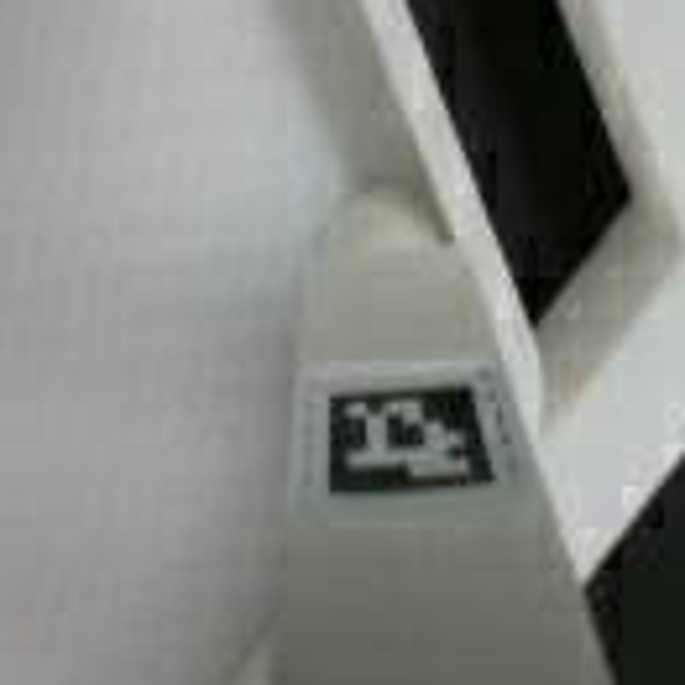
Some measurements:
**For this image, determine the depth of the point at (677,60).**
15.5 cm

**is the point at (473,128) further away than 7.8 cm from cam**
Yes

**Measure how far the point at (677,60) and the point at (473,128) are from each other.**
4.5 cm

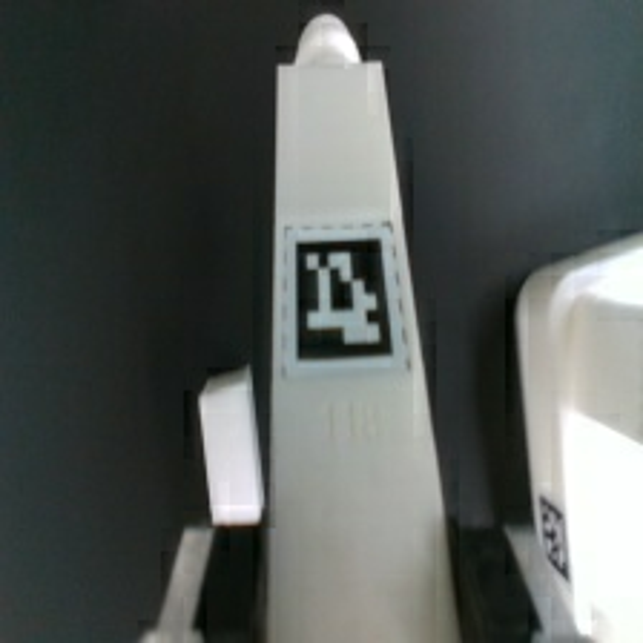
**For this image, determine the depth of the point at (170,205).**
21.6 cm

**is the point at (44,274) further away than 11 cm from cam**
Yes

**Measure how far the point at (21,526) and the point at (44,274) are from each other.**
6.8 cm

